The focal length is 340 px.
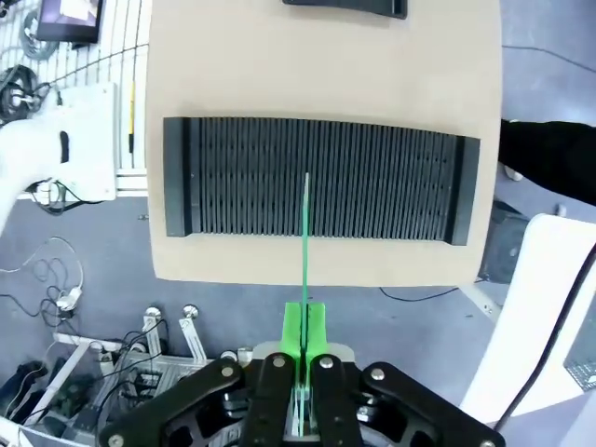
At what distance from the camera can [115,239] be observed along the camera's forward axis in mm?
1445

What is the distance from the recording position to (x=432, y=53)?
0.458 m

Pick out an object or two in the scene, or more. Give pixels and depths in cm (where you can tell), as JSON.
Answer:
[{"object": "black slotted rack", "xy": [232, 177], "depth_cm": 48.7}, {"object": "BCB", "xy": [304, 232]}]

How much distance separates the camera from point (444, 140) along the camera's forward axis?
482 millimetres

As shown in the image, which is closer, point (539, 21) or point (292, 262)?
point (292, 262)

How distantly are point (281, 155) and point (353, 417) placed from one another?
0.432 metres

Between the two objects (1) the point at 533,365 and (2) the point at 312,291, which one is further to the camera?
(2) the point at 312,291

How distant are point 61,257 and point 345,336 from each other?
61.37 inches

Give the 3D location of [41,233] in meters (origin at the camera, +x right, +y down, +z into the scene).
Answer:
(-1.362, 0.001, 1.409)

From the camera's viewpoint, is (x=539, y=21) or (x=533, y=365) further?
(x=539, y=21)

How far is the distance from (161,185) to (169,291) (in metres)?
1.165

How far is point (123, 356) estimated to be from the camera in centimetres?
145.0

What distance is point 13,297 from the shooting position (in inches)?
59.33

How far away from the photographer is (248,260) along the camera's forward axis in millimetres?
546

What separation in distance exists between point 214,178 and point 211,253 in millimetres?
130

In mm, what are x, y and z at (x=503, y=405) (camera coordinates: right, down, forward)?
(581, 485, 719)

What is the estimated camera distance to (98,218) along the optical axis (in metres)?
1.411

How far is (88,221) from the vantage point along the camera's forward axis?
1.411 m
